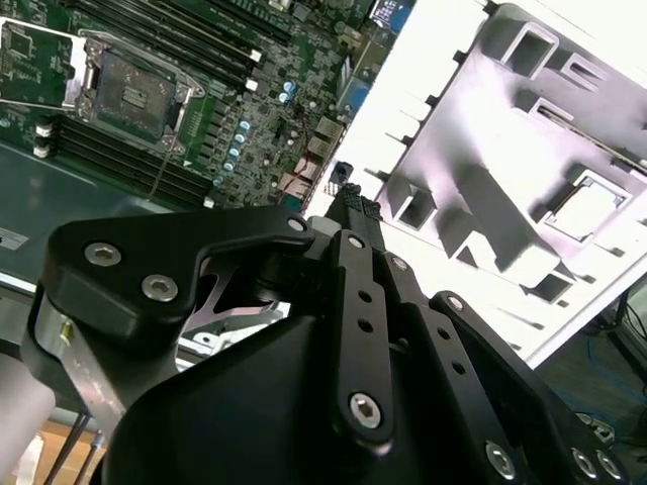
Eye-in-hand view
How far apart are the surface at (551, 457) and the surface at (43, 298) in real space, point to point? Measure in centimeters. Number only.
10.2
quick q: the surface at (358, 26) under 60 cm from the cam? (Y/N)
Y
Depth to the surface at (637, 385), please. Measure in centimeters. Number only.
172.4
